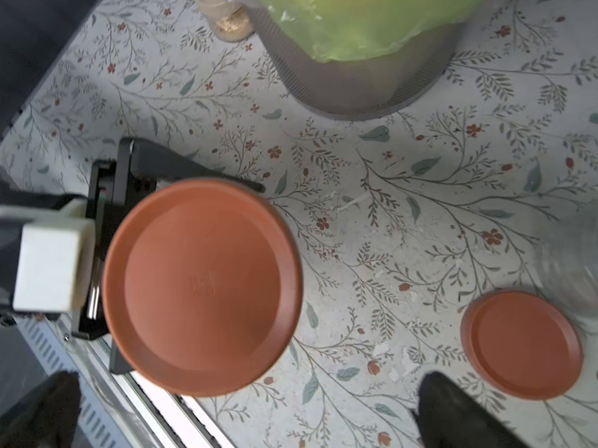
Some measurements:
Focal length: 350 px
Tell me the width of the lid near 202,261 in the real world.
About 7.7 cm.

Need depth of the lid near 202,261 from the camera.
About 13.7 cm.

